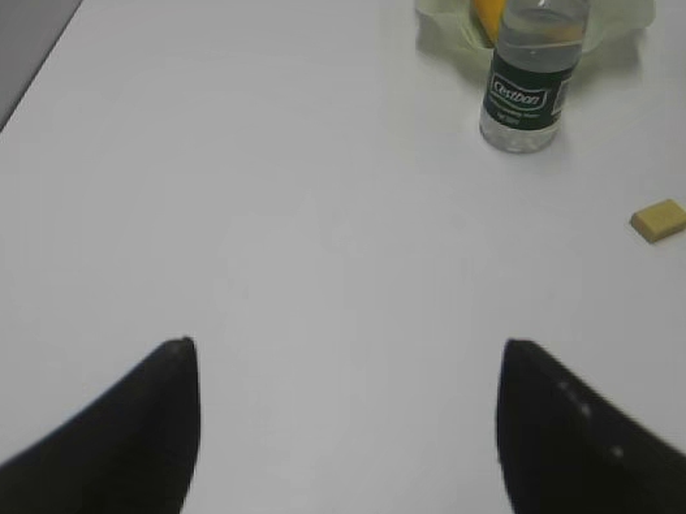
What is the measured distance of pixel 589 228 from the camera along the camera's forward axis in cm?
44.6

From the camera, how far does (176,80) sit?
1.803 feet

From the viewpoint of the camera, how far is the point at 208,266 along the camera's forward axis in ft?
1.397

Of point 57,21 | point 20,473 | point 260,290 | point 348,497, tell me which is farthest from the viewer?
point 57,21

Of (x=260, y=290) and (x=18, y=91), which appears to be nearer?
(x=260, y=290)

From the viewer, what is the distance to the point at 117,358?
384 mm

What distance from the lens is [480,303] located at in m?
0.408

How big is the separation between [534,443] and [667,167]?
0.446 m

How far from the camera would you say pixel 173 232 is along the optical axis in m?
0.443

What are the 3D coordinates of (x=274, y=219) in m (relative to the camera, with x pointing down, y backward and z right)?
(-0.027, -0.451, -0.049)

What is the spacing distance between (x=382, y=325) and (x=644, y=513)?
0.329 meters

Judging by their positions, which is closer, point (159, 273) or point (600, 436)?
point (600, 436)

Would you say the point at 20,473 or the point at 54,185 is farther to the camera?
the point at 54,185

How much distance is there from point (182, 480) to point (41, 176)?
1.397ft

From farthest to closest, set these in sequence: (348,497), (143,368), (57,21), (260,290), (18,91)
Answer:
1. (57,21)
2. (18,91)
3. (260,290)
4. (348,497)
5. (143,368)

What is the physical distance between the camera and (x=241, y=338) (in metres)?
0.393

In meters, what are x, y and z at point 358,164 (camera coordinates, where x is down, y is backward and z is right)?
(-0.071, -0.486, 0.012)

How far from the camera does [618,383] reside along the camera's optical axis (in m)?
0.376

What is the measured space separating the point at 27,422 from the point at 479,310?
0.269m

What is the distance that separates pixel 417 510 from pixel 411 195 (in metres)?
0.216

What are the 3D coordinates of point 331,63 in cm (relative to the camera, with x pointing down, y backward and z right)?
(-17.4, -56.4, -1.0)

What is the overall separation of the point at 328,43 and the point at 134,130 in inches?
7.76

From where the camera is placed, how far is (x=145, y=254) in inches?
16.99
